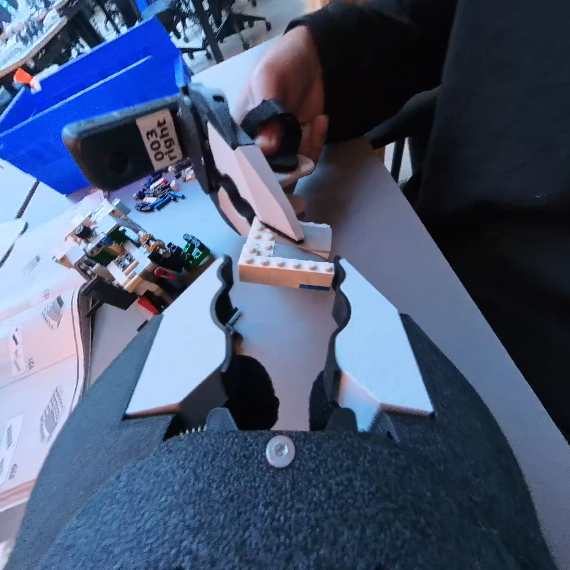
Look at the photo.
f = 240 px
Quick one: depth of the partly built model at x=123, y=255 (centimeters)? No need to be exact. 22 cm
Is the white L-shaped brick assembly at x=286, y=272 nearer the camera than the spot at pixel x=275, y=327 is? Yes
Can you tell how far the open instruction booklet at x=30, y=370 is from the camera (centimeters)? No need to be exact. 25 cm
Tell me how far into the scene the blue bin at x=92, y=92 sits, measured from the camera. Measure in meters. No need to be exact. 0.32 m
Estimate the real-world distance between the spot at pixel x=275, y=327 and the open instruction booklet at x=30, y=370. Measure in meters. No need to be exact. 0.26 m
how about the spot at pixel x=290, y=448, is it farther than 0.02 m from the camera Yes
